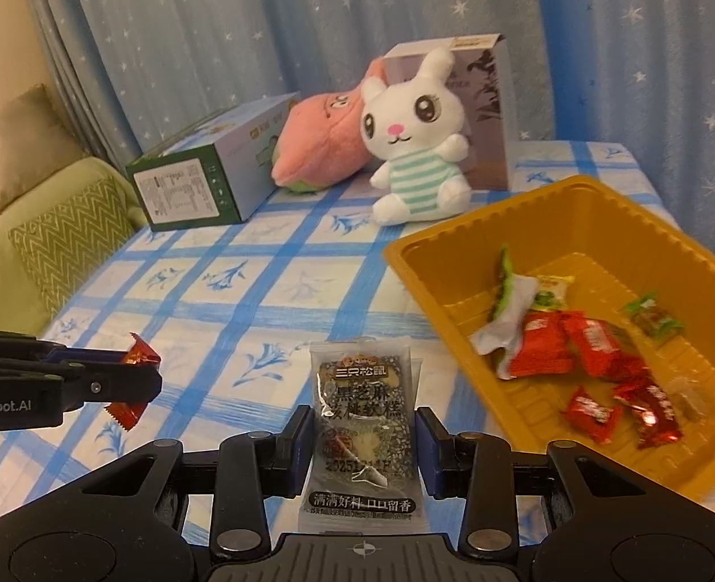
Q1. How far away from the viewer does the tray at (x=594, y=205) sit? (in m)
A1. 0.342

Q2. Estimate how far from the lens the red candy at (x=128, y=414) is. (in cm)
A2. 17.0

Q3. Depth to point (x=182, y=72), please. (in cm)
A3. 98.9

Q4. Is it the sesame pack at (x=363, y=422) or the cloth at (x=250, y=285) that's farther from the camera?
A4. cloth

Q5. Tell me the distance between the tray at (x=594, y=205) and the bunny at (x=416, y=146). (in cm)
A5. 19.1

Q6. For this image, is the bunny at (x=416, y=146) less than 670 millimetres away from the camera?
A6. yes

